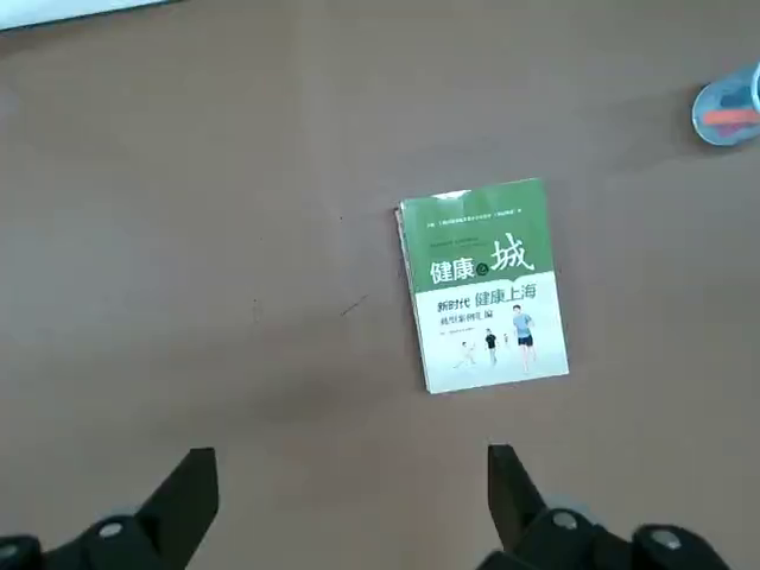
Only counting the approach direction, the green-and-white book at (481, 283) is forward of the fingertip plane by 40.7 centimetres.
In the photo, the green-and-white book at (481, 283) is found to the right of the gripper.
